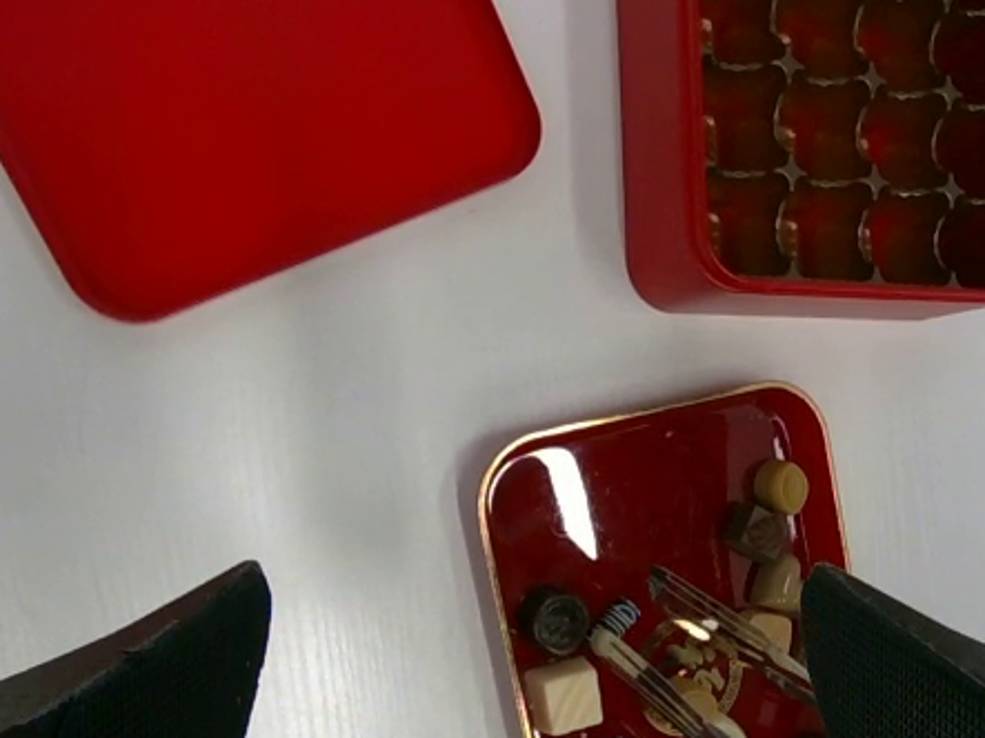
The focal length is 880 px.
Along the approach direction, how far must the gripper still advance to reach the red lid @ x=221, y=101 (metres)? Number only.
0.222
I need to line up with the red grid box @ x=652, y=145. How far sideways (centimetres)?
right: 4.5
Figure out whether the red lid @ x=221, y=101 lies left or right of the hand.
left
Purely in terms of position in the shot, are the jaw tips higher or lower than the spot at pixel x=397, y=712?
higher
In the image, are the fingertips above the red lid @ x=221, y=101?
no
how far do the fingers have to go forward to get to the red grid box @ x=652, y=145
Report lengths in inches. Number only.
9.5
